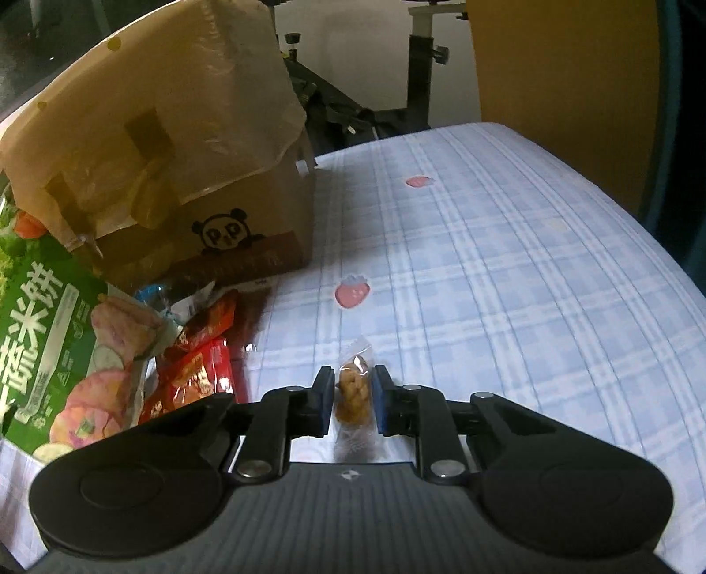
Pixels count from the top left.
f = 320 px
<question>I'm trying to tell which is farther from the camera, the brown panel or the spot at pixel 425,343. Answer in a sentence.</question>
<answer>Of the two, the brown panel and the spot at pixel 425,343, the farther is the brown panel.</answer>
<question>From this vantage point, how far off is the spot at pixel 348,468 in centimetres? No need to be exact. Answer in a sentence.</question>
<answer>The depth of the spot at pixel 348,468 is 6 centimeters.</answer>
